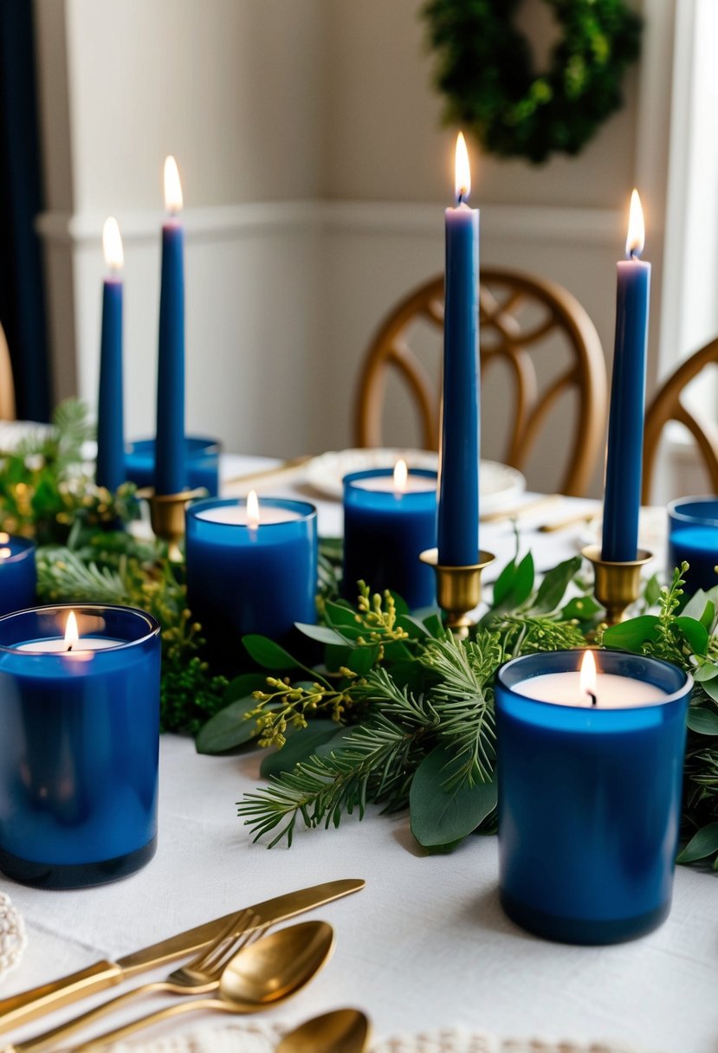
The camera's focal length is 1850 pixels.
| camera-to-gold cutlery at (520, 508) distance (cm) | 153.7 |
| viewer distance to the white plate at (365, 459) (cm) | 168.3 |
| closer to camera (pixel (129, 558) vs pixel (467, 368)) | pixel (467, 368) |
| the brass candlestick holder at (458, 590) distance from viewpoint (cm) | 101.0 |
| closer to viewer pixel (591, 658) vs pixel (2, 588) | pixel (591, 658) |
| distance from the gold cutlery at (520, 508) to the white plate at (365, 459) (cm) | 20.0 |
